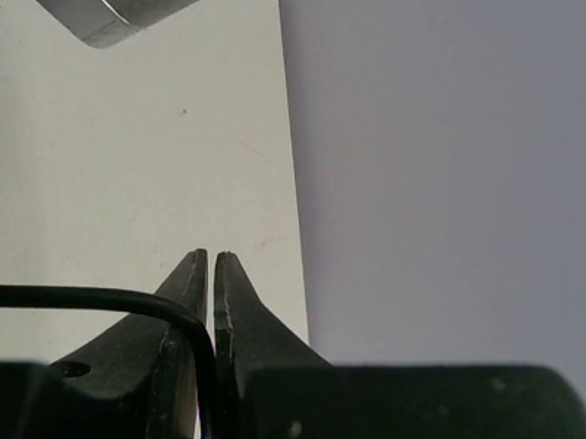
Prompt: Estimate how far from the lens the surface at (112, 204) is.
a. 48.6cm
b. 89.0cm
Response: a. 48.6cm

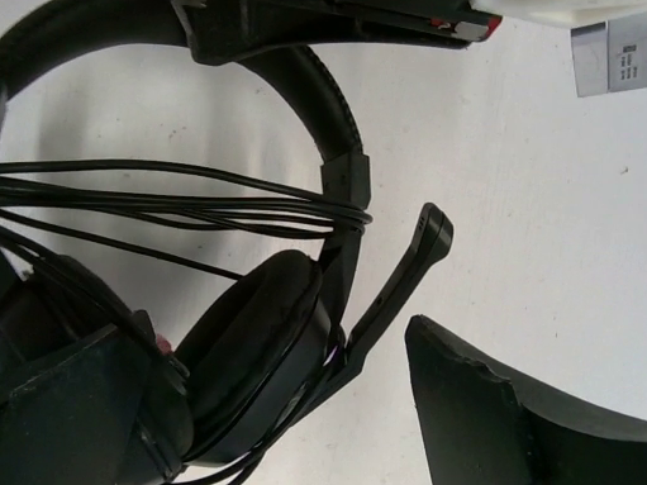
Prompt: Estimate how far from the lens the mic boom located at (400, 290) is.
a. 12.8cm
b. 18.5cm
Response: b. 18.5cm

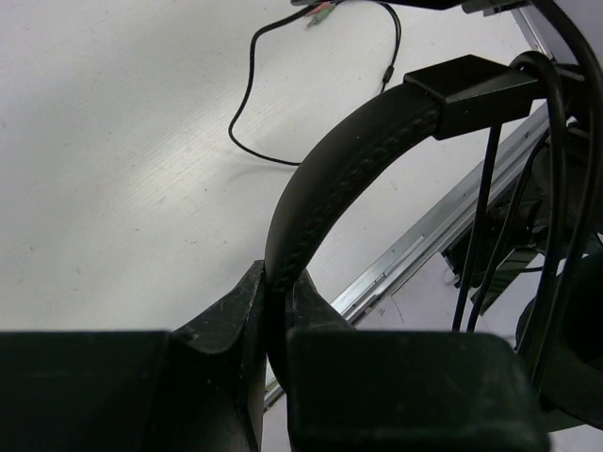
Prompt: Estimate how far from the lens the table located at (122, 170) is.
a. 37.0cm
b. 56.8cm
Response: a. 37.0cm

